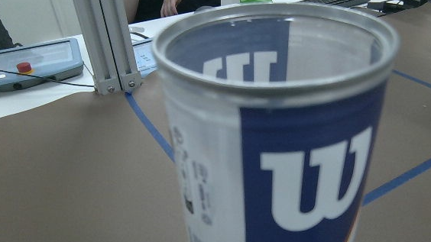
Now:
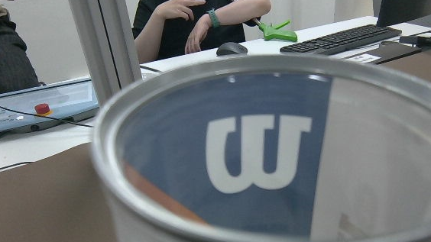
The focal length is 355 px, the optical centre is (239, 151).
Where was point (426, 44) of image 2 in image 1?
[390, 10]
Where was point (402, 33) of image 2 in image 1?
[370, 0]
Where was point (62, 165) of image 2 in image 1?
[55, 111]
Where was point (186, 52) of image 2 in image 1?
[162, 15]
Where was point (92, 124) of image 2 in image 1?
[75, 81]
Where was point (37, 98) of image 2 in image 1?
[16, 58]
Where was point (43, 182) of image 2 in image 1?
[40, 125]
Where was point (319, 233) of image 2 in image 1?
hidden
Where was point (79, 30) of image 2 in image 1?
out of view
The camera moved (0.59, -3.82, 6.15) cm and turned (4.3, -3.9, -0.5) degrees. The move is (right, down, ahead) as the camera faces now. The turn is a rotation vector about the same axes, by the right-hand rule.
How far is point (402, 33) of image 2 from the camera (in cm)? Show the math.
In image 1: (370, 0)
Lens distortion: small
With the camera's turn undone = (370, 0) rotated by (-4.3, 3.9, 0.5) degrees = (395, 28)
Shift in x = 395 - 402 = -7 px, too small to triangulate
Depth by eye ~ 124.9 cm
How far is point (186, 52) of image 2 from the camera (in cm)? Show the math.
In image 1: (162, 15)
Lens distortion: small
With the camera's turn undone = (162, 15) rotated by (-4.3, 3.9, 0.5) degrees = (190, 46)
Shift in y = 46 - 52 = -6 px, too small to triangulate
Depth by eye ~ 132.9 cm
